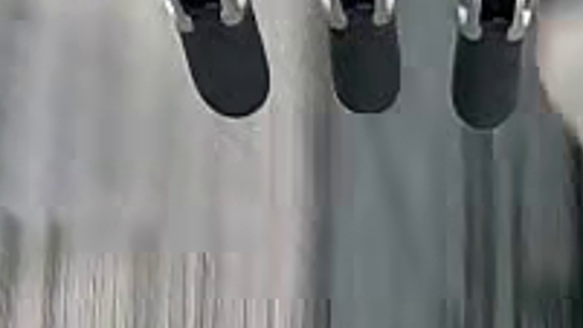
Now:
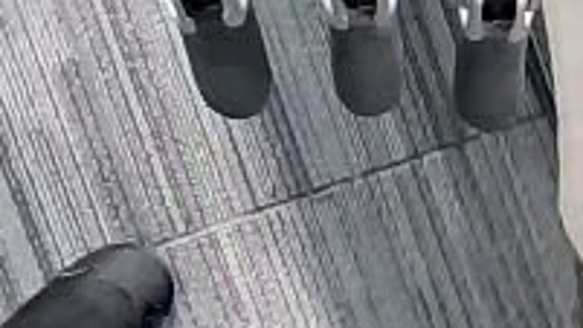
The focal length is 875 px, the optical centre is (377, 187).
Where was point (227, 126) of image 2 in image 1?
[267, 327]
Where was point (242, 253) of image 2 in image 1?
out of view
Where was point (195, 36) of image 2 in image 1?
on the gripper
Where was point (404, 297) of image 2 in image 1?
out of view
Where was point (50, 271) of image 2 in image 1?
out of view
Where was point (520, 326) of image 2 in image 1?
out of view
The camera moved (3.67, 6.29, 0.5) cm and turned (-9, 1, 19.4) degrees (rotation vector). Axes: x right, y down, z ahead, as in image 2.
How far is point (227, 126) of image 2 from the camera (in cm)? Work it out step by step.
Same point in image 1: (267, 327)
Lens distortion: small
With the camera's turn undone = (267, 327) rotated by (9, -1, -19.4) degrees = (283, 222)
Disparity in y = 222 - 126 = 96 px
Pixels from centre = 222 - 187 = 35 px
Depth = (focal length * move down - pixels from centre * move ahead) / disparity = (875 * 6.29 - 35 * 0.5) / 96 = (5503.75 - 17.5) / 96 = 5486.25 / 96 = 57.1 cm
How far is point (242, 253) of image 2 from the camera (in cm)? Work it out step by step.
Same point in image 1: out of view, so can't triangulate
Depth: about 57.5 cm
